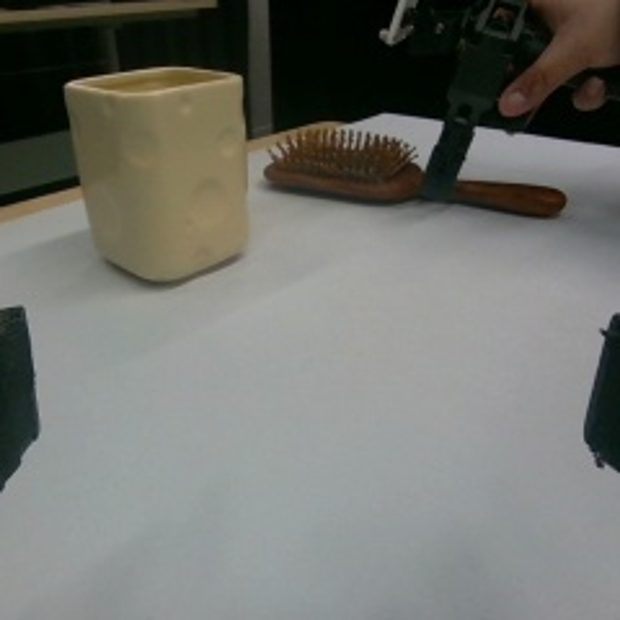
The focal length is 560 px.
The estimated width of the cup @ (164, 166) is 9.8 cm.
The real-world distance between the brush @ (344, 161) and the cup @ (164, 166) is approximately 20.2 cm.
